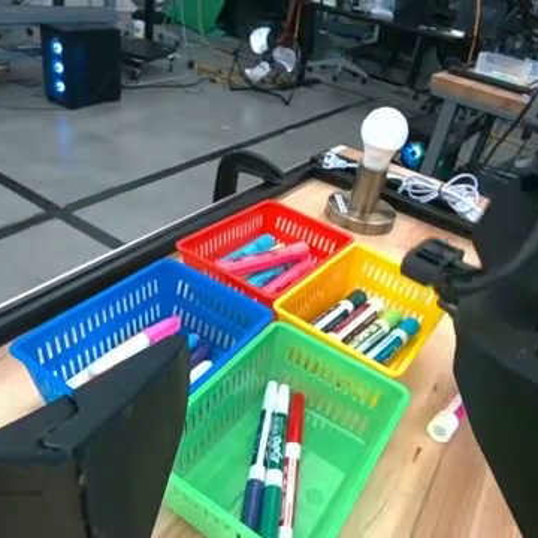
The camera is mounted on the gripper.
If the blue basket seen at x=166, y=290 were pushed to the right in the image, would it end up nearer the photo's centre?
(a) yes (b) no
a
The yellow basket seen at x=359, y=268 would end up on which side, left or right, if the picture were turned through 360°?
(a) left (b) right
b
